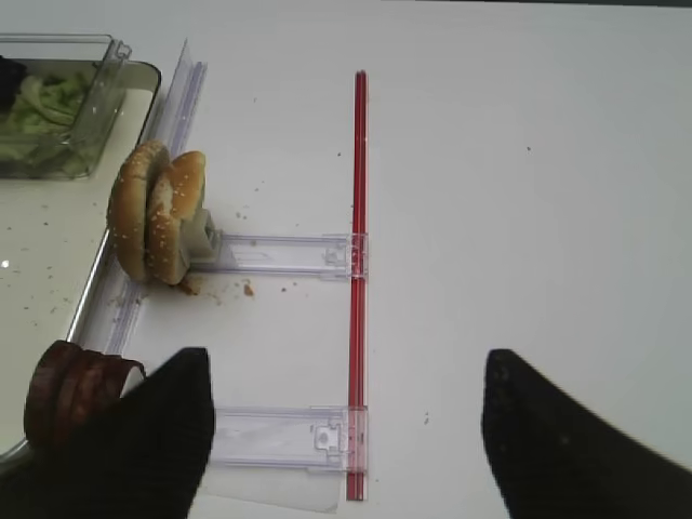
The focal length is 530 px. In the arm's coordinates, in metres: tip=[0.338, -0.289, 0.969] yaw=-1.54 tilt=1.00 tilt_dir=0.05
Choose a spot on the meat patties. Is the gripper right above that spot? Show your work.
Meat patties: pixel (76, 389)
Spot straight below the gripper: below the image
Error right in the image ~ -0.145 m
Error up in the image ~ 0.058 m
Image right, in the arm's axes = (cos(yaw), sin(yaw)) = (cos(-1.54), sin(-1.54)) = (0.031, -1.000)
Image up, in the arm's axes = (-sin(yaw), cos(yaw)) = (1.000, 0.031)
Move = error right * image right + error up * image up = -0.145 * (0.031, -1.000) + 0.058 * (1.000, 0.031) = (0.054, 0.147) m
Target = tip + move = (0.338, -0.289) + (0.054, 0.147) = (0.392, -0.142) m
Length of the move = sqrt(0.054**2 + 0.147**2) = 0.157 m
Lined up (within 0.02 m)? 0.157 >= 0.02, so no
